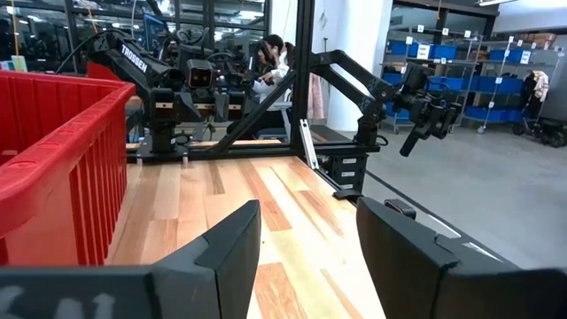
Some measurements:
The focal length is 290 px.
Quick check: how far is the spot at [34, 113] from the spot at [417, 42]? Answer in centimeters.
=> 529.3 centimeters
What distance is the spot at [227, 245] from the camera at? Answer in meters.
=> 0.069 meters
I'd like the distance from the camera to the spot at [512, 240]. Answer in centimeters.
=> 212.8 centimeters
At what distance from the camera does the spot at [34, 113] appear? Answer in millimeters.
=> 513 millimeters
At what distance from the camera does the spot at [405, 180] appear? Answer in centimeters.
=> 317.1 centimeters
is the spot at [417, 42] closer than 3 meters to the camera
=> no
